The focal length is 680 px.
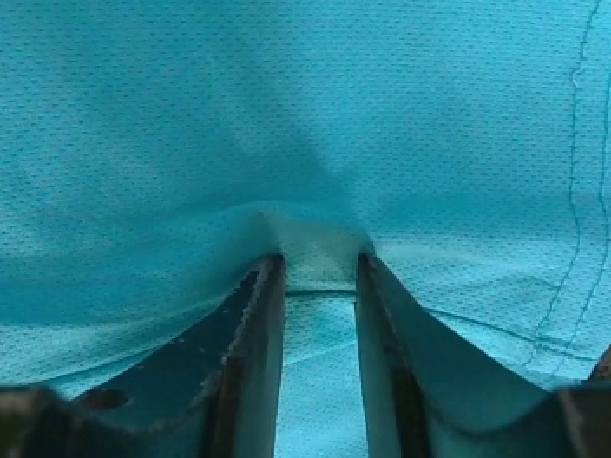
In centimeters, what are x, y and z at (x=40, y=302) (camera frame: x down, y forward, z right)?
(1.4, 13.6, -5.2)

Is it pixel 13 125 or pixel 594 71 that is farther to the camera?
pixel 594 71

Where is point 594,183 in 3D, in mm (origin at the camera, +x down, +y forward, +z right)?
(-11, 163, 70)

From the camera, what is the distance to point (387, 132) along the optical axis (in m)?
0.141

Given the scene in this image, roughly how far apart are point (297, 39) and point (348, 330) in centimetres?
7.1

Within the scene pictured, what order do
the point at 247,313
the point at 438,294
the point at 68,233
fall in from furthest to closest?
the point at 438,294 > the point at 68,233 > the point at 247,313

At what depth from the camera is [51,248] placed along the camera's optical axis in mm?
132

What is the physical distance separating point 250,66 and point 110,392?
2.72 inches

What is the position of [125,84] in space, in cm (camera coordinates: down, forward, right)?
(-2.6, 12.1, -3.2)

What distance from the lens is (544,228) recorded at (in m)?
0.162

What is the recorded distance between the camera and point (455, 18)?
134mm

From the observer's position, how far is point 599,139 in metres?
0.158

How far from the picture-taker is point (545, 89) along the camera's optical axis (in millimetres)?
149

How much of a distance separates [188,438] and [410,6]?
0.314ft

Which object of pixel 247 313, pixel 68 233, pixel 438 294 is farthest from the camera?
pixel 438 294

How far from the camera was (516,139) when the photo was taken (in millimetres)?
152

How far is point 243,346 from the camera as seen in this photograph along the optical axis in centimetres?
10.0

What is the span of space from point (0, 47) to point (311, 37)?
5.4 cm

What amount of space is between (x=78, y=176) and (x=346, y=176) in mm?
53

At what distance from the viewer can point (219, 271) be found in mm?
145

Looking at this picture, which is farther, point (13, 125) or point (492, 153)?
point (492, 153)

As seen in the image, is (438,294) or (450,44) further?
(438,294)

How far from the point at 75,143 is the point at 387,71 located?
0.202 ft
